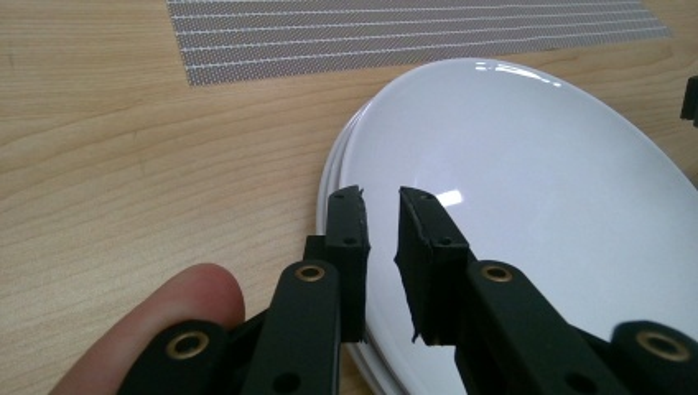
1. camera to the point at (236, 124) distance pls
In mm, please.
175 millimetres
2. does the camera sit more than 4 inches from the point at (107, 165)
Yes
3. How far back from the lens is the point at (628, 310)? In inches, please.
6.7 inches
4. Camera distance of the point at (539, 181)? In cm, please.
19.9 centimetres
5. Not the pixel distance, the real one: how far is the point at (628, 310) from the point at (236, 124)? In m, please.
0.210 metres
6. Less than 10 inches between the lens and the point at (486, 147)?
Yes
